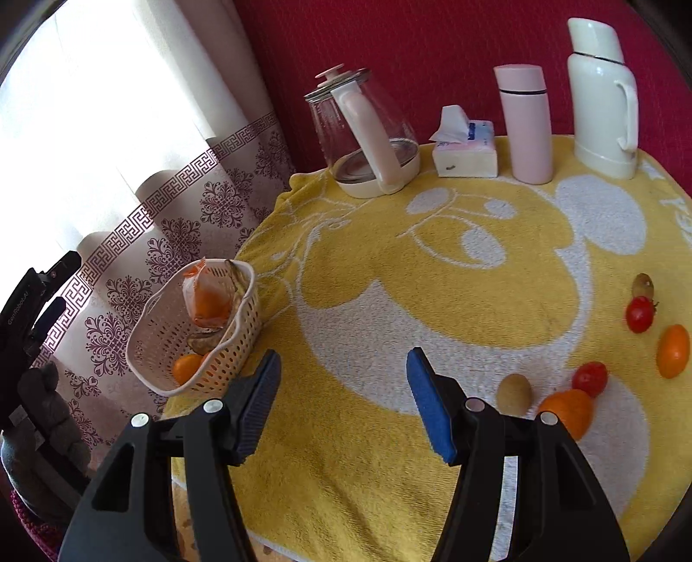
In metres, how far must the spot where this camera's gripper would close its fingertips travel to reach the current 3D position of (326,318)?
0.134

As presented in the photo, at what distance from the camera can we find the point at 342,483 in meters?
0.147

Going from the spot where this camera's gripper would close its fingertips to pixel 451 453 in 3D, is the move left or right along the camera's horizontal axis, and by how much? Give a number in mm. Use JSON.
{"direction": "right", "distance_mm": 30}

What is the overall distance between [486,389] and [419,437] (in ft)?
0.189

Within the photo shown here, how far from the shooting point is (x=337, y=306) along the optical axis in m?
0.268

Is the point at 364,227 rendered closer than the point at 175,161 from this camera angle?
Yes

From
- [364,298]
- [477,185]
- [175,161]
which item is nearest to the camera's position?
[364,298]

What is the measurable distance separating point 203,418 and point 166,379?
247 millimetres

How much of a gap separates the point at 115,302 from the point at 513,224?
69.7cm

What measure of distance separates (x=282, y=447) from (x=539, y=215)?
13.30 inches

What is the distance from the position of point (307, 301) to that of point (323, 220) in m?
0.150

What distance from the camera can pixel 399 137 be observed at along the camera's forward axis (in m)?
0.360

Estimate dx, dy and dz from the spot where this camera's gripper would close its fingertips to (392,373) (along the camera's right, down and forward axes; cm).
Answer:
(3.7, 3.2, 6.8)

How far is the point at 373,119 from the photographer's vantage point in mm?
260

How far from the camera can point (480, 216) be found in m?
0.259

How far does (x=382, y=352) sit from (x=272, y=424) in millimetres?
113

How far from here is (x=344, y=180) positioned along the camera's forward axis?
15.53 inches

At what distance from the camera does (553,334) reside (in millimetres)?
156

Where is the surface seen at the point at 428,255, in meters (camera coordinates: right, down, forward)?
(0.087, -0.030, 0.261)

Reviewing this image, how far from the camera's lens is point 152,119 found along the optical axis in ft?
1.380

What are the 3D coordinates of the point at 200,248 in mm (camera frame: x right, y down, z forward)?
(-379, -96, 632)

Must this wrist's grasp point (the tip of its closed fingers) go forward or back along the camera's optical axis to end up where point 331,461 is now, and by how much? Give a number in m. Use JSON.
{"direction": "forward", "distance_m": 0.034}

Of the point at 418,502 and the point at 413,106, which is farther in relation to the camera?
the point at 413,106

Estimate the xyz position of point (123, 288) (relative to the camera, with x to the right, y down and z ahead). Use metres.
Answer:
(-0.483, 0.007, 0.439)

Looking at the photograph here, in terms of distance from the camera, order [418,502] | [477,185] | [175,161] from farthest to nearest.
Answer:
[175,161], [477,185], [418,502]

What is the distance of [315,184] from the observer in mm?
451

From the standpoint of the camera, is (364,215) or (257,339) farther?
(364,215)
